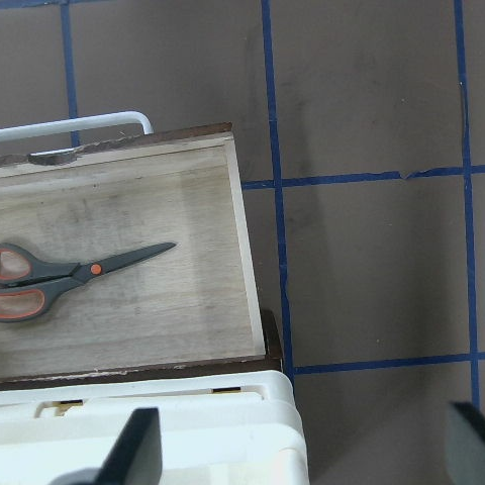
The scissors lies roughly 387 mm from the fingertips.
